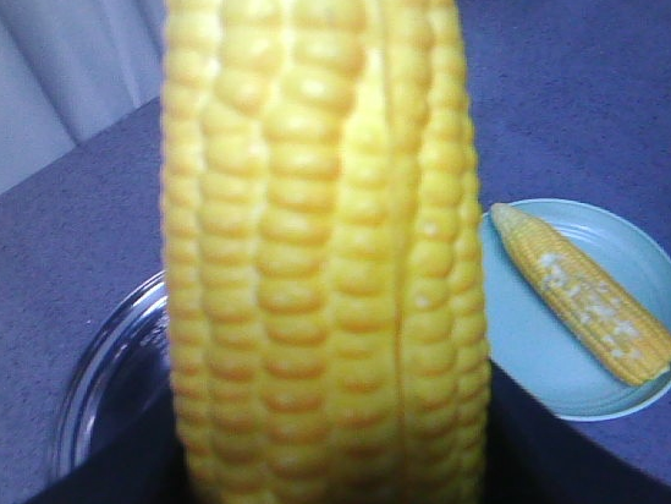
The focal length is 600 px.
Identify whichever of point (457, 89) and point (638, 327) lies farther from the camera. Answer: Point (638, 327)
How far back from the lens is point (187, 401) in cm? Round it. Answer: Approx. 9 centimetres
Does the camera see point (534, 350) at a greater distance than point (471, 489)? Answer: Yep
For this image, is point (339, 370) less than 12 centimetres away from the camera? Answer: Yep
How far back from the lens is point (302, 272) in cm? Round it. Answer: Approx. 8 centimetres
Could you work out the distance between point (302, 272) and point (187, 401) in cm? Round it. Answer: Approx. 3 centimetres
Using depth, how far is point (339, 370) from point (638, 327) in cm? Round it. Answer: Approx. 40 centimetres
